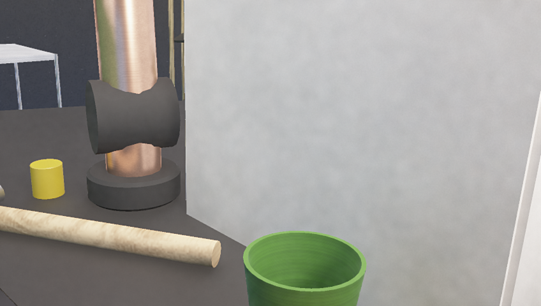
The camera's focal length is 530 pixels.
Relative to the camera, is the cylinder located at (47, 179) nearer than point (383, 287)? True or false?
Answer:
False
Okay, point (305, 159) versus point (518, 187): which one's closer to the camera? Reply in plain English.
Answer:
Depth-wise, of point (305, 159) and point (518, 187), the nearer is point (518, 187).
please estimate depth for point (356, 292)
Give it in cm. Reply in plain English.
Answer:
The estimated depth of point (356, 292) from the camera is 32.3 centimetres.
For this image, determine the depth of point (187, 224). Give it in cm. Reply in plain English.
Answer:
The distance between the lens and point (187, 224) is 58.7 centimetres.
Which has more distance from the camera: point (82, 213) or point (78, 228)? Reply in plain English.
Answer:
Checking point (78, 228) against point (82, 213), the farther from the camera turns out to be point (82, 213).
